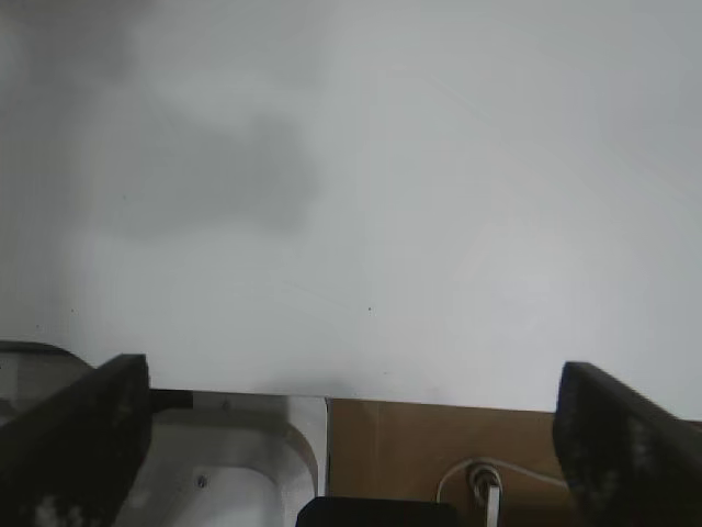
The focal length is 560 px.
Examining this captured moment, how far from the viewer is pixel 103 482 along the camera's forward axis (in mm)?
101

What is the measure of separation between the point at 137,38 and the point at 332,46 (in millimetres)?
124

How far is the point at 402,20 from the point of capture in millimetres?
358

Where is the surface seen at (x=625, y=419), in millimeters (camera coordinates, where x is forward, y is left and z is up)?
(96, -46, -28)

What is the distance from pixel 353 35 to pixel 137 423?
297 millimetres

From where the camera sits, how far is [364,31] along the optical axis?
35.4cm

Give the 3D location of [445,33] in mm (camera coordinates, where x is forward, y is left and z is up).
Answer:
(360, -58, 138)

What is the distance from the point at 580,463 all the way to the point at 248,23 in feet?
1.077

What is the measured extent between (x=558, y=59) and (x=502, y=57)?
0.115 ft

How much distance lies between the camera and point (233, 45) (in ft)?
1.172

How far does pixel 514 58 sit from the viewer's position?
360mm

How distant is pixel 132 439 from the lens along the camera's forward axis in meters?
0.112

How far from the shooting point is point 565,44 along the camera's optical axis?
14.14 inches

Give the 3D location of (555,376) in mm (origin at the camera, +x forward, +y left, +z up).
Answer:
(376, -133, -83)

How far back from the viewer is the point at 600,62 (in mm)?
359

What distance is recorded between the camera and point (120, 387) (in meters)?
0.105
